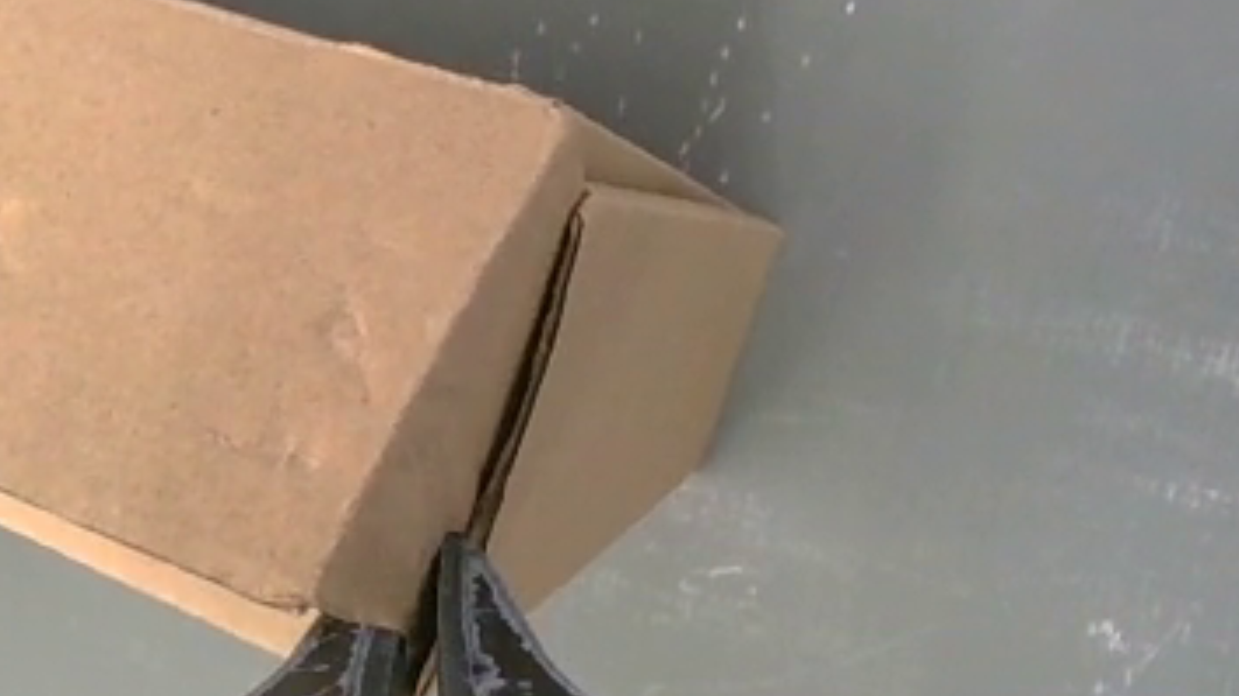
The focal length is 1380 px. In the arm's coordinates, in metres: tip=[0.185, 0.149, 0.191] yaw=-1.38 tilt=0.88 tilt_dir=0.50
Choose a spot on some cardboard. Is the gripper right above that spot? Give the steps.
Cardboard: pixel (229, 306)
Going straight down, the gripper lands at: (558, 509)
Gap right in the picture ≈ -0.022 m
Gap up in the picture ≈ 0.030 m
Picture right, in the arm's axes = (cos(yaw), sin(yaw)) = (cos(-1.38), sin(-1.38)) = (0.190, -0.982)
Picture up, in the arm's axes = (-sin(yaw), cos(yaw)) = (0.982, 0.190)
Move = gap right × picture right + gap up × picture up = -0.022 × (0.190, -0.982) + 0.030 × (0.982, 0.190) = (0.025, 0.027) m
Target = tip + move = (0.185, 0.149) + (0.025, 0.027) = (0.210, 0.176) m
Length of the move = √(0.025² + 0.027²) = 0.037 m
Lined up (within 0.02 m)? 0.037 ≥ 0.02, so no
